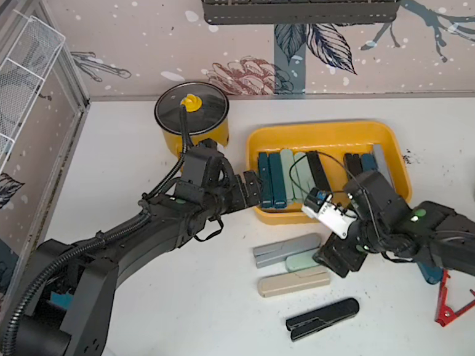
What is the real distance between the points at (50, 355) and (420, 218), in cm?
47.5
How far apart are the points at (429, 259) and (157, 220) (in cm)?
37.5
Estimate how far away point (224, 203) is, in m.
0.804
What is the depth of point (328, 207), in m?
0.755
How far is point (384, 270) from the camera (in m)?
0.916
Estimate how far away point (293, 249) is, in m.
0.921
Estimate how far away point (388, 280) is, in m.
0.903
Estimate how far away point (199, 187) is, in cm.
71.9
